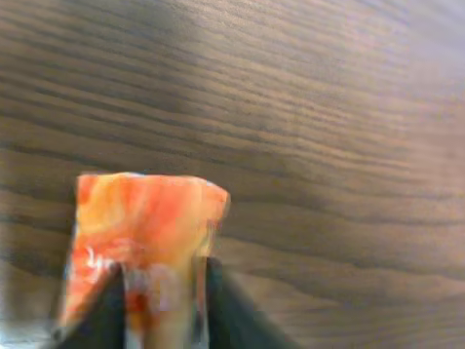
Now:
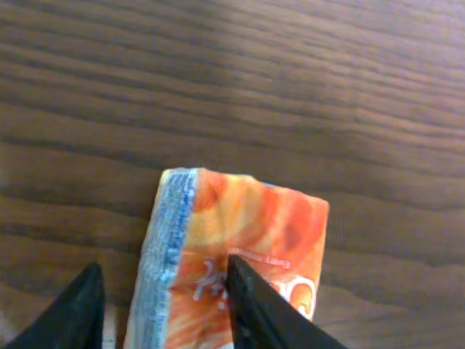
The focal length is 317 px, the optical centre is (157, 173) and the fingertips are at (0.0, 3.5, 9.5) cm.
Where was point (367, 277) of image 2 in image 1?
[306, 274]
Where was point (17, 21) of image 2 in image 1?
[30, 58]
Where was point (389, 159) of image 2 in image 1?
[324, 179]
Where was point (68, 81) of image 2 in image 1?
[68, 105]
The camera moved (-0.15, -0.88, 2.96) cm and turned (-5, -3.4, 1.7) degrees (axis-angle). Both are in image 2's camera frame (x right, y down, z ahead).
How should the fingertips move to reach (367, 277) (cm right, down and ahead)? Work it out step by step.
In image 1: (306, 274)
Lens distortion: small
Corrected for the turn = (306, 274) rotated by (5, 3.4, -1.7) degrees = (328, 242)
Shift in x = 328 − 367 = -39 px
Pixels from centre = 328 − 157 = 171 px
Depth = (focal length × move right − pixels from centre × move ahead) / shift = (317 × (-0.15) − 171 × 2.96) / (-39) = (-47.55 − 506.16) / (-39) = -553.71 / (-39) = 14.2 cm
Right of the camera = (x − centre x) × depth / focal length = (367 − 157) × 14.2 / 317 = 9.4 cm
Down from the camera = (y − centre y) × depth / focal length = (277 − 173) × 14.2 / 317 = 4.7 cm
From the fingertips = (right, down, depth) − fingertips = (9.4, 4.7, 14.2) − (0.0, 3.5, 9.5) = (9.4, 1.2, 4.7) cm
Would the fingertips close on that exact spot? no
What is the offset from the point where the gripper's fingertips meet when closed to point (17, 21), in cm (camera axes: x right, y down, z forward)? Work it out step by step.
In image 1: (30, 58)
Lens distortion: small
Corrected for the turn = (30, 58) rotated by (5, 3.4, -1.7) degrees = (44, 32)
Shift in x = 44 − 17 = 27 px
Pixels from centre = 44 − 157 = -113 px
Depth = (focal length × move right − pixels from centre × move ahead) / shift = (317 × (-0.15) − (-113) × 2.96) / 27 = (-47.55 − (-334.48)) / 27 = 286.93 / 27 = 10.6 cm
Right of the camera = (x − centre x) × depth / focal length = (17 − 157) × 10.6 / 317 = -4.7 cm
Down from the camera = (y − centre y) × depth / focal length = (21 − 173) × 10.6 / 317 = -5.1 cm
From the fingertips = (right, down, depth) − fingertips = (-4.7, -5.1, 10.6) − (0.0, 3.5, 9.5) = (-4.7, -8.6, 1.1) cm
Would the fingertips close on that exact spot? no
